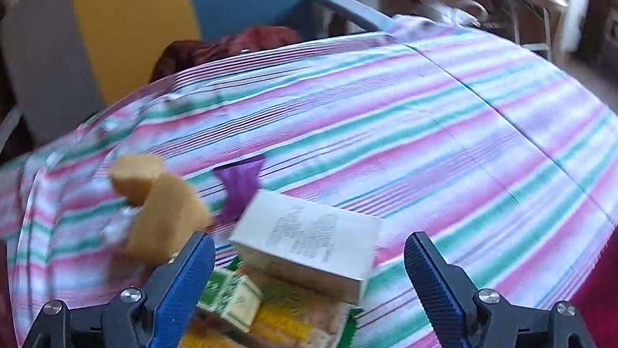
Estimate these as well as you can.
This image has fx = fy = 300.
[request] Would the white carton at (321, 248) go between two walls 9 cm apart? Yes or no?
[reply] Yes
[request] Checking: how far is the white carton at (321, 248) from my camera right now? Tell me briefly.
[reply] That's 18.7 cm.
